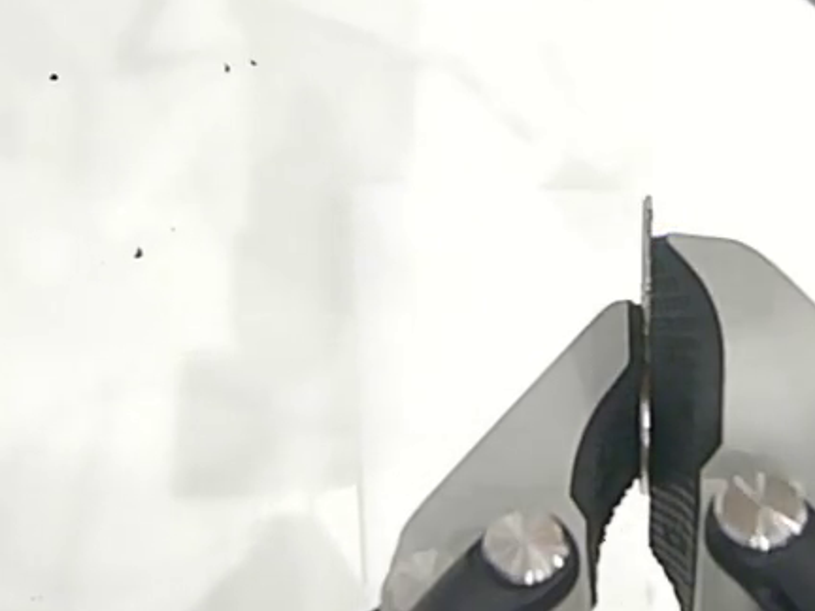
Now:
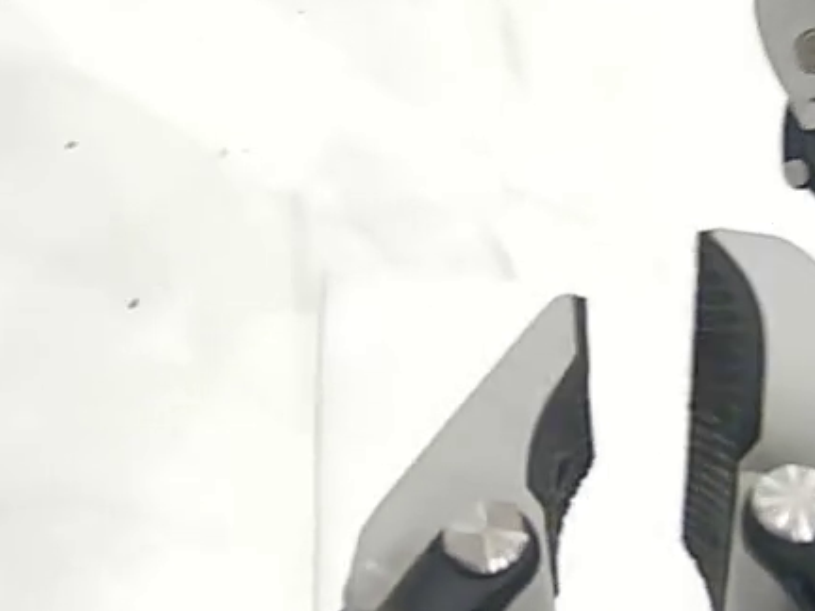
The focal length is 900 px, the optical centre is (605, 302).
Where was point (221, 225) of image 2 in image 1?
[231, 134]
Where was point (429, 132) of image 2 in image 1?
[463, 6]
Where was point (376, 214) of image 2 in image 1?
[405, 106]
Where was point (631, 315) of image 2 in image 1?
[706, 200]
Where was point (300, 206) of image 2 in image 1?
[319, 105]
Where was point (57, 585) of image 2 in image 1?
[81, 538]
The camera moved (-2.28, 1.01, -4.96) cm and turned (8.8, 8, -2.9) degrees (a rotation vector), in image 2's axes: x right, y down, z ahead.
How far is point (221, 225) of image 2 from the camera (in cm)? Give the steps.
Same point in image 1: (231, 134)
Lens distortion: too large to triangulate
Depth ~ 35.1 cm
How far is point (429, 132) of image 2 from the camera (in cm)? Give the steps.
Same point in image 1: (463, 6)
Lens distortion: small
Corrected for the turn = (463, 6) rotated by (-8.8, -8, 2.9) degrees = (350, 137)
Parallax in x = 350 - 429 = -79 px
Pixels from centre = 350 - 605 = -255 px
Depth = (focal length * move right - pixels from centre * move ahead) / parallax = (900 * (-2.28) - (-255) * (-4.96)) / (-79) = (-2052 - 1264.8) / (-79) = -3316.8 / (-79) = 42.0 cm
